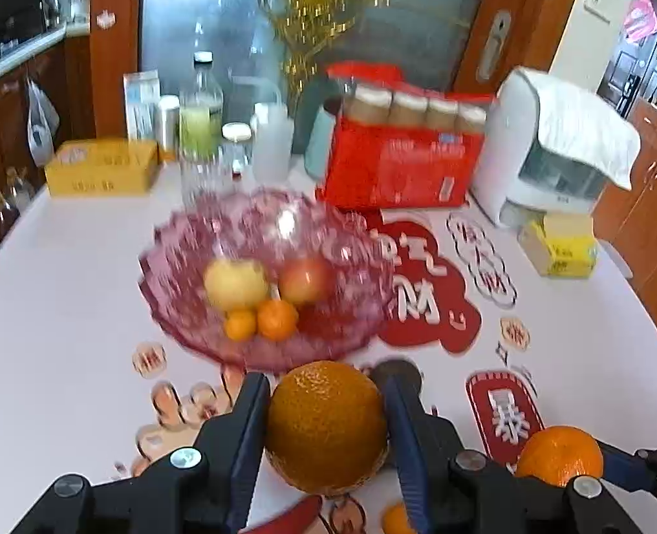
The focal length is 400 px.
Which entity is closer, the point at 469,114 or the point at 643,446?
the point at 643,446

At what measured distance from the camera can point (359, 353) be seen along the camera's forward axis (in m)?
0.44

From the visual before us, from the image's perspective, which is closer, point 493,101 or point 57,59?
point 493,101

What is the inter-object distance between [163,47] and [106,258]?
1.329 feet

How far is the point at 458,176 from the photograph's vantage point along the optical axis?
66.4 centimetres

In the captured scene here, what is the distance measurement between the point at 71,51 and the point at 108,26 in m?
1.58

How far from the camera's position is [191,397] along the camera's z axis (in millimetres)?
358

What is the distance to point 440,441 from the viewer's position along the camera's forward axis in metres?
0.08

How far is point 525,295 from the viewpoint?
581 millimetres

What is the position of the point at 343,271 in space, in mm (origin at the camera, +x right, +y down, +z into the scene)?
(19, 5, 487)

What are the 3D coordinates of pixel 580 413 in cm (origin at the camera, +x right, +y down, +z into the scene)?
(33.8, 19.1, 42.8)

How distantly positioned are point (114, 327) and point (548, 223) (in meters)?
0.68

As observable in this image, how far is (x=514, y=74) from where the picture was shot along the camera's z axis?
59.7cm

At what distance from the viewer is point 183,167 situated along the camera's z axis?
56.7 centimetres

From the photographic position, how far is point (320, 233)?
512 mm

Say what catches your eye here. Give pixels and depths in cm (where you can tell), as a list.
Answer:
- yellow box (101,168): 53.2 cm
- tissue box (560,247): 61.2 cm
- red carton (399,163): 60.1 cm
- pink glass bowl (189,312)
- white appliance (551,157): 59.6 cm

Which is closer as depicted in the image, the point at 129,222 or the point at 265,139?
the point at 129,222

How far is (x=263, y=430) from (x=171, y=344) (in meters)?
0.34
